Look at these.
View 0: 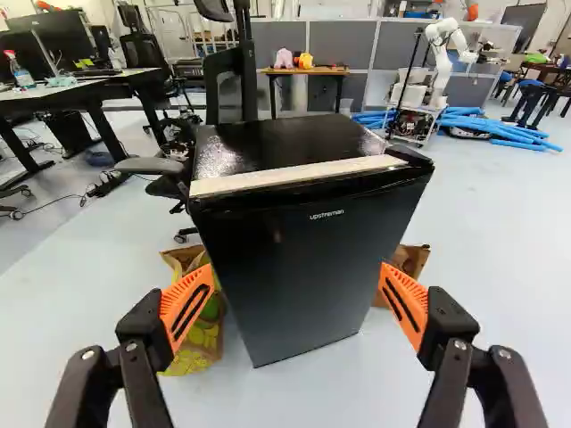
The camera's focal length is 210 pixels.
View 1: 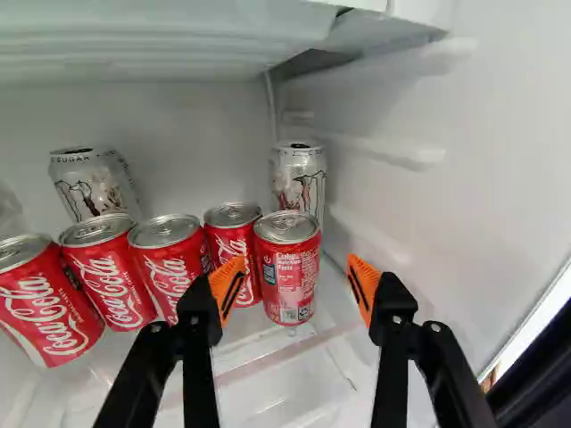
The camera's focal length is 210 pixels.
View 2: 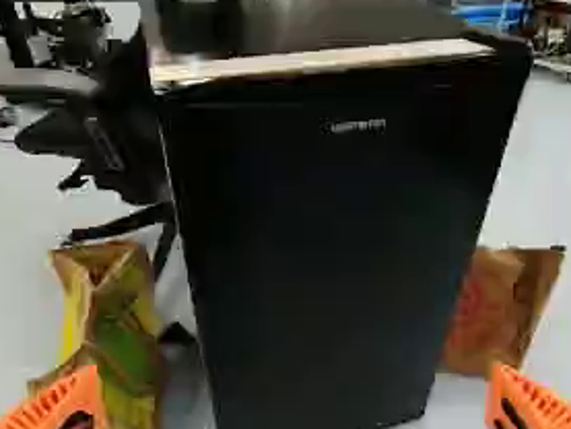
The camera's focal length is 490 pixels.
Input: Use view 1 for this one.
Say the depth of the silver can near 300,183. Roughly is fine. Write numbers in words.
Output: Twenty-two centimetres.
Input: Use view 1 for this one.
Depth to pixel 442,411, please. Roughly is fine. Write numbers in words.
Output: Nine centimetres.
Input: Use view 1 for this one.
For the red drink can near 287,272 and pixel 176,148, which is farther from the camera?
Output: Pixel 176,148.
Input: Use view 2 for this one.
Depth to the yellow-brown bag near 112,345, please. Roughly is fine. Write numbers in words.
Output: One hundred three centimetres.
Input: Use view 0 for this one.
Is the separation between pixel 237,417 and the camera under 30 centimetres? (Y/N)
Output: N.
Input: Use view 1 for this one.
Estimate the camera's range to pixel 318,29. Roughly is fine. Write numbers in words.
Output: Twelve centimetres.
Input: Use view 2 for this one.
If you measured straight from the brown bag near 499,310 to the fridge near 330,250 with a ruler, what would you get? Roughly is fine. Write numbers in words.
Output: Sixty-two centimetres.
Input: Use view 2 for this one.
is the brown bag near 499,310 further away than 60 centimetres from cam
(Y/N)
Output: Y.
